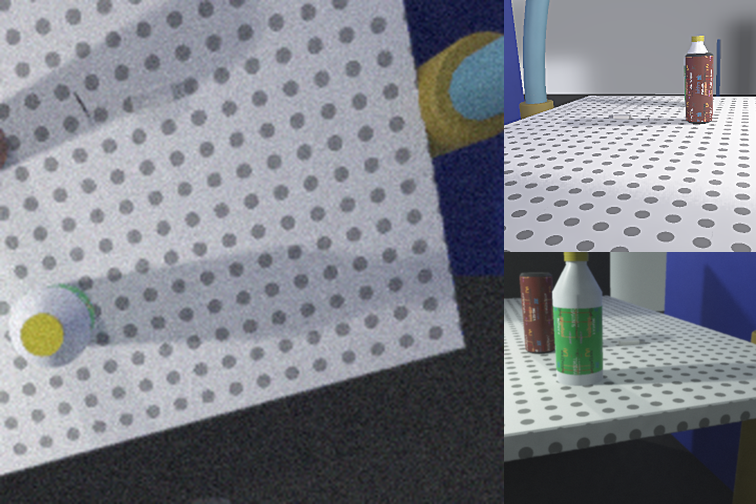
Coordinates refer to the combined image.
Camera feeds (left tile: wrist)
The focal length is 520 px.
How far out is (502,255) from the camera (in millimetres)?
987

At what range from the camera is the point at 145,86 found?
52.4 centimetres

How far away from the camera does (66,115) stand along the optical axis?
1.649 ft

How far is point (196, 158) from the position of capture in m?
0.535

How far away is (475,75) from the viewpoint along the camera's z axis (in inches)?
21.37
